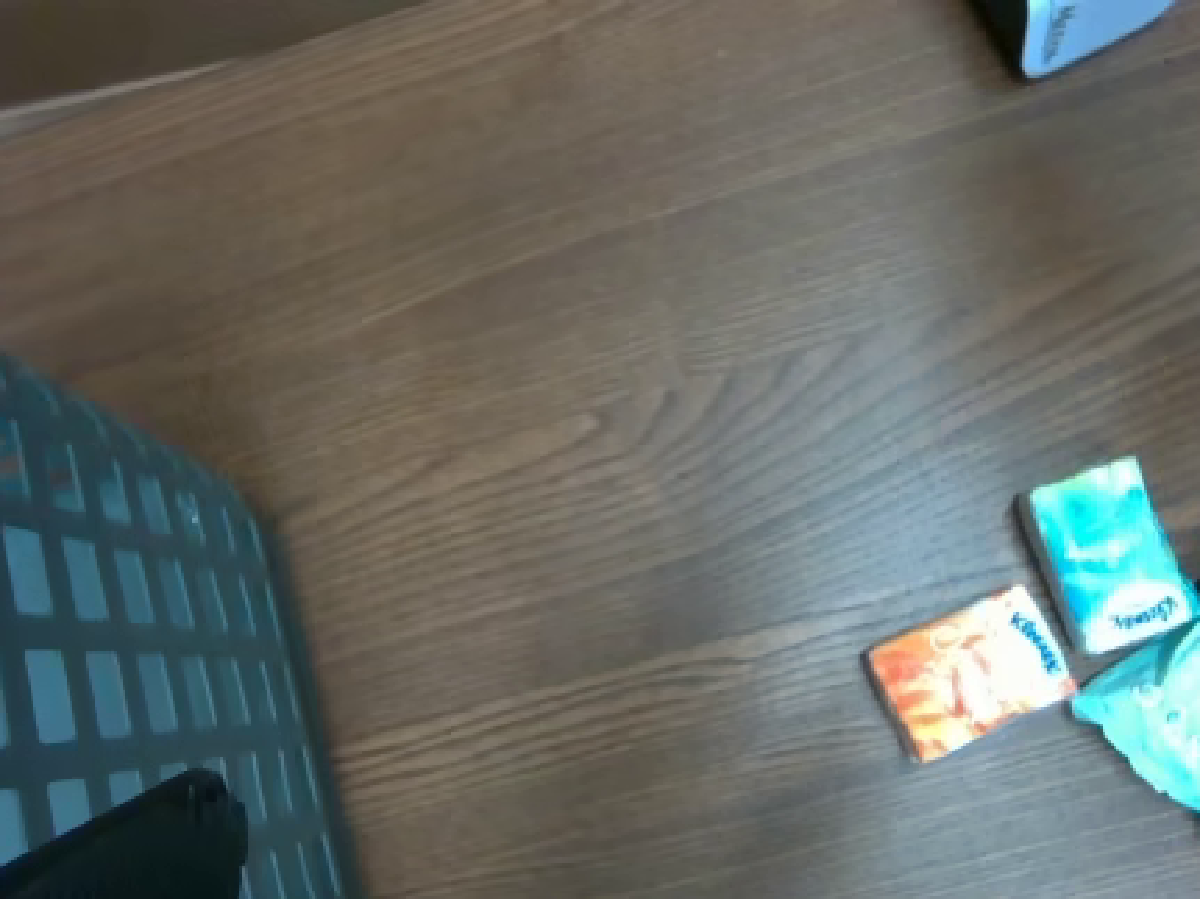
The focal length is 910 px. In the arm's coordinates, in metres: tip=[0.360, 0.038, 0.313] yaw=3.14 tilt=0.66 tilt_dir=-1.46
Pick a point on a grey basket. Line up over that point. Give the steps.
Grey basket: pixel (65, 644)
Spot straight below the gripper: (778, 716)
Error right in the image ≈ -0.197 m
Error up in the image ≈ 0.024 m
Image right, in the arm's axes = (cos(yaw), sin(yaw)) = (cos(3.14), sin(3.14)) = (-1.000, 0.002)
Image up, in the arm's axes = (-sin(yaw), cos(yaw)) = (-0.002, -1.000)
Move = error right · image right + error up · image up = -0.197 · (-1.000, 0.002) + 0.024 · (-0.002, -1.000) = (0.197, -0.024) m
Target = tip + move = (0.360, 0.038) + (0.197, -0.024) = (0.557, 0.014) m
Length of the move = √(0.197² + (-0.024)²) = 0.198 m
Lined up to begin with (within 0.02 m)? 0.198 ≥ 0.02, so no
